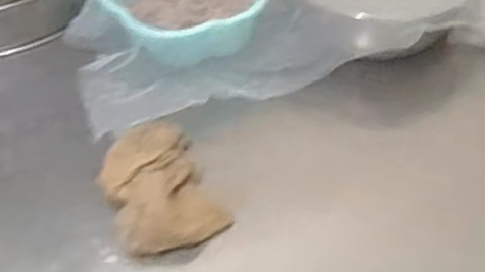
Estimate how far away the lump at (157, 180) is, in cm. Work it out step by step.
Edge pixels: (129, 129), (196, 246)
Actual size ≈ 17.9 cm
Size in pixels = √((196 − 129)² + (246 − 129)²) = 135 px
Focal length ≈ 630 px
Depth = focal length × actual size ÷ size in pixels = 630 × 17.9 ÷ 135 = 83.5 cm
